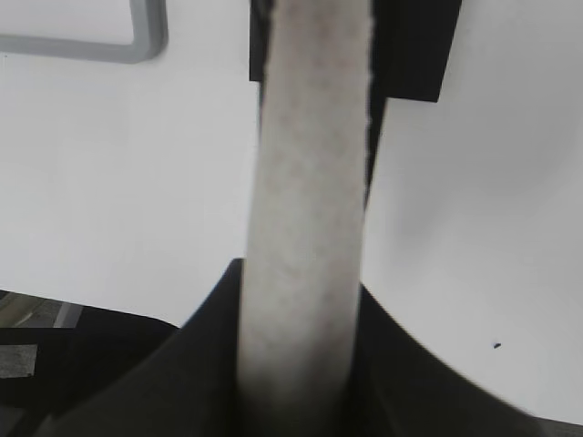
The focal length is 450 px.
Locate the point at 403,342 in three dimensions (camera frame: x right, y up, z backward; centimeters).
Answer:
(1.9, -2.5, -7.9)

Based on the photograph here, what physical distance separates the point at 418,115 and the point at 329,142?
0.134 metres

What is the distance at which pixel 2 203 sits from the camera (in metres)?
0.250

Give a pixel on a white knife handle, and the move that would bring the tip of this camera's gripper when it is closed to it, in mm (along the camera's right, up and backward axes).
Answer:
(313, 137), offset (4, 35, 55)

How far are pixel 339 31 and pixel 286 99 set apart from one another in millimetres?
13

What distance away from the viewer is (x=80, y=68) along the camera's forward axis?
0.200m

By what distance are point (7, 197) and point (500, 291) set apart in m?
0.267

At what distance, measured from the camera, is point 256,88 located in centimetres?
19.3

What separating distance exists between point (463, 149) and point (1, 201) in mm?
243

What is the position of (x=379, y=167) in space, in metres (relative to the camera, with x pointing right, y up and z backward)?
(0.039, 0.015, -0.204)

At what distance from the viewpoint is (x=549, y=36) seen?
0.545 feet

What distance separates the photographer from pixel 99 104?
0.682ft

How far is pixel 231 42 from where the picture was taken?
0.604 feet

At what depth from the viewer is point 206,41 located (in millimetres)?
185

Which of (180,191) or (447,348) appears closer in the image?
(180,191)

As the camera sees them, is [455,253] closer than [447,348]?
Yes

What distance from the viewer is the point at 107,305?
11.13 inches

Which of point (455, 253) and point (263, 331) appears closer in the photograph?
point (263, 331)
